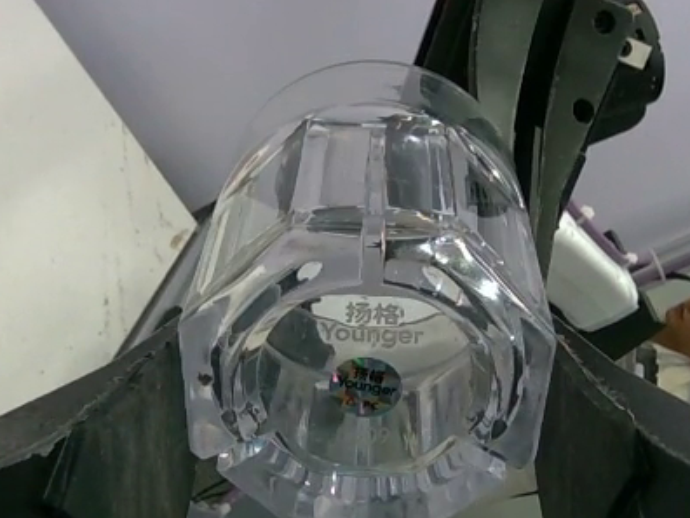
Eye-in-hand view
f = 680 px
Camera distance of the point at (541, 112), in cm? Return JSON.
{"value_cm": 21}

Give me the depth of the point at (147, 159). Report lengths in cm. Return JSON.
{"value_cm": 71}

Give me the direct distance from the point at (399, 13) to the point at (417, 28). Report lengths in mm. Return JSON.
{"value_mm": 23}

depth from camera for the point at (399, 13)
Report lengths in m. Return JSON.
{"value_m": 0.68}

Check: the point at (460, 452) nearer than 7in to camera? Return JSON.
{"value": true}

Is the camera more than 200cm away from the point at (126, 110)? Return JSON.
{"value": false}

